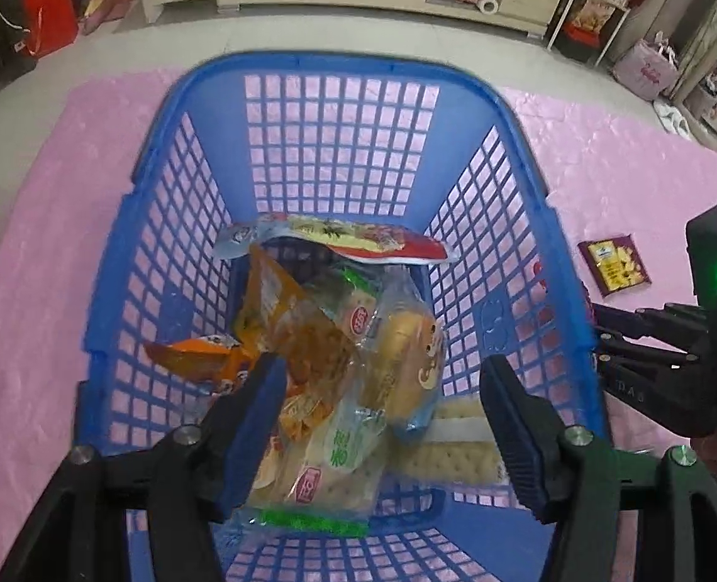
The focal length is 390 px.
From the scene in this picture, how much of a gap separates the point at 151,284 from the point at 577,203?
0.351 metres

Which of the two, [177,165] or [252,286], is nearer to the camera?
[177,165]

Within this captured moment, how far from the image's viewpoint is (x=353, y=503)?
0.172 metres

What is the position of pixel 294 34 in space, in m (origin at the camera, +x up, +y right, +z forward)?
(0.862, -0.233, 1.083)

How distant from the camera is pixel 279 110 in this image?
0.195 metres

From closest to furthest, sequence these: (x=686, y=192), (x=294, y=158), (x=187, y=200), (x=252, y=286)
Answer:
(x=187, y=200)
(x=252, y=286)
(x=294, y=158)
(x=686, y=192)

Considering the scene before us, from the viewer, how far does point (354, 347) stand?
0.151 metres

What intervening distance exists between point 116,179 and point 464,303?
0.960 feet

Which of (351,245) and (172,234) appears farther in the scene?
(351,245)

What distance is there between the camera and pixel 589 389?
0.115m

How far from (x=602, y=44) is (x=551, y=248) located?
1.830 m

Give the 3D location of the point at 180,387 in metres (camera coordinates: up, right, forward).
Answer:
(-0.046, -0.083, 0.163)

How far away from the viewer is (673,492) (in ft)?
0.158

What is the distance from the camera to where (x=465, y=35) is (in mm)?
1212

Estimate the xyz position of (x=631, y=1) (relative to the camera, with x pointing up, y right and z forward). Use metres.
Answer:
(1.188, 1.135, 0.948)

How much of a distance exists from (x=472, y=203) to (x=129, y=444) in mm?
198

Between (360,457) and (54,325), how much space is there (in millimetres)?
229

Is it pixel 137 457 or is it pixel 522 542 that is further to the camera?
pixel 522 542

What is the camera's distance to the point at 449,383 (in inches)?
8.56

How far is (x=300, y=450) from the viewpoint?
162mm

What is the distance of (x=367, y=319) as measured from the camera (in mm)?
191

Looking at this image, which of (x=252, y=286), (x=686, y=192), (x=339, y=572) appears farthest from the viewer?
(x=686, y=192)

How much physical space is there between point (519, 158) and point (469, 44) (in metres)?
1.378
